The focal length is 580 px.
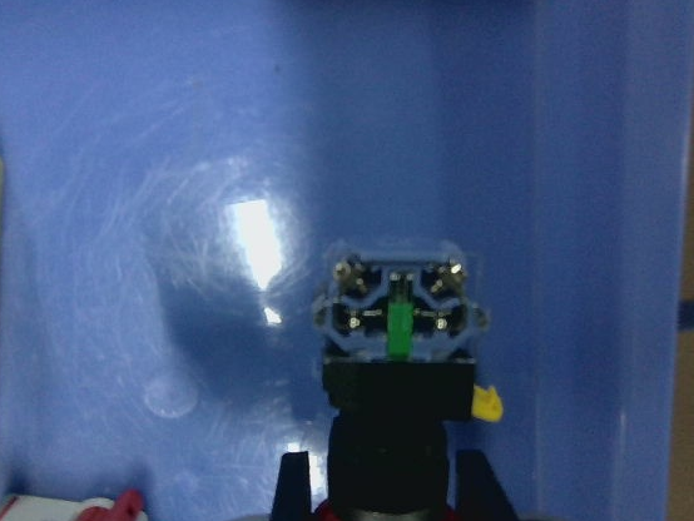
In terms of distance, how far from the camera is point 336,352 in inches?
5.36

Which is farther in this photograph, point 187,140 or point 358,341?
point 187,140

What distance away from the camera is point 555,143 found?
0.180m

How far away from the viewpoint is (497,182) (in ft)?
0.594

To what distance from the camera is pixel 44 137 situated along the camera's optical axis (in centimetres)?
17.5

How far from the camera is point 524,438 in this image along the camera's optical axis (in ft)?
0.657

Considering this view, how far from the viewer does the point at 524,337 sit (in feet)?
0.631

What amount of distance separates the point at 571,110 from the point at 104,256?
0.499 feet

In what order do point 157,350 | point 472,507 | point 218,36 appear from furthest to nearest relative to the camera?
point 157,350 > point 218,36 > point 472,507

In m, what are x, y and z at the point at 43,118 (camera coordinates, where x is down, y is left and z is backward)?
(-0.043, 0.091, -0.174)

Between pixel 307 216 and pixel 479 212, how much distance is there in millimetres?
54

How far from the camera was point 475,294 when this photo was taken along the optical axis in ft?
0.617

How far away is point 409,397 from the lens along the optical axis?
134mm

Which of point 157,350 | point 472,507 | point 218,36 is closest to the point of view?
point 472,507

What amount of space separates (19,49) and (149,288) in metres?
0.080

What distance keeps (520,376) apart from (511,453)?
2.9 cm

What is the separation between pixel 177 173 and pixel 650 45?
0.147 m

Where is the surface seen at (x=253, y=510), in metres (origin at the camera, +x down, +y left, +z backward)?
(0.089, 0.033, -0.203)

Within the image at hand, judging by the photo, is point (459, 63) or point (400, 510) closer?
point (400, 510)

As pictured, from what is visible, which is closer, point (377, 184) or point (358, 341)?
point (358, 341)

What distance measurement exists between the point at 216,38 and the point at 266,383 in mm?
109

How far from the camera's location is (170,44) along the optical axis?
0.557 feet

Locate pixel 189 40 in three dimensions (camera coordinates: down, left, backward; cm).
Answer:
(-6.4, 4.6, -16.9)
